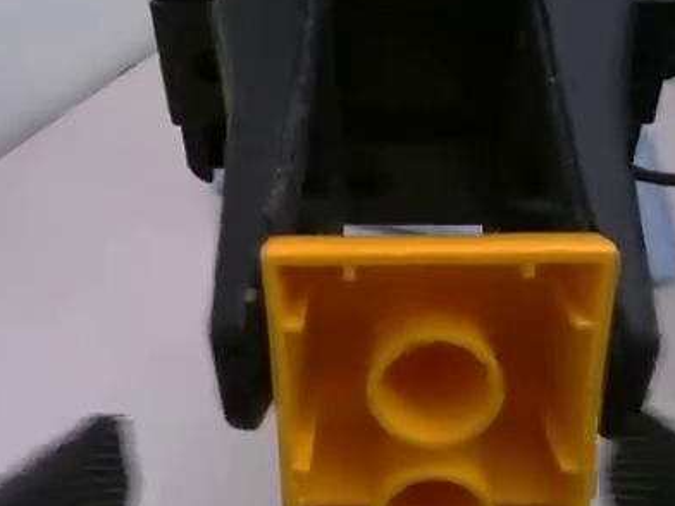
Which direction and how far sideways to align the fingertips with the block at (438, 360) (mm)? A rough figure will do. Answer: 7 millimetres right, roughly.
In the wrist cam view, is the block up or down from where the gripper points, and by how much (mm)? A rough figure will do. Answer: That's 26 millimetres up, gripper frame.
